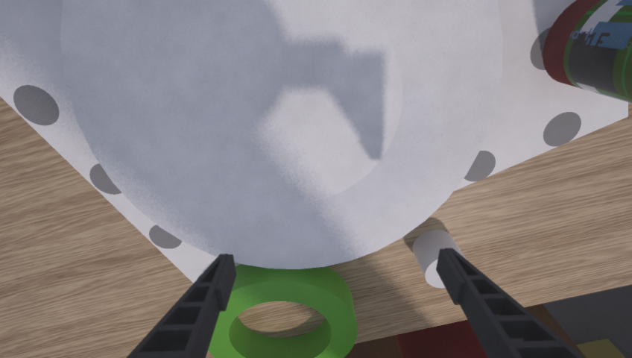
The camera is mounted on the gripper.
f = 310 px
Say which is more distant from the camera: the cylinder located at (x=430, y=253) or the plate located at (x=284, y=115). The cylinder.
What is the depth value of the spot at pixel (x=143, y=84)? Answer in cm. 15.4 cm.
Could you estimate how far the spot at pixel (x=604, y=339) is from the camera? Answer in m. 1.672 m.
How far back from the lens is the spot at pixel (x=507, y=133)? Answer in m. 0.184 m.
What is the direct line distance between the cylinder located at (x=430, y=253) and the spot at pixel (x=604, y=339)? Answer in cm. 224.5 cm.
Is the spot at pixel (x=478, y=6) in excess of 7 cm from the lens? Yes.
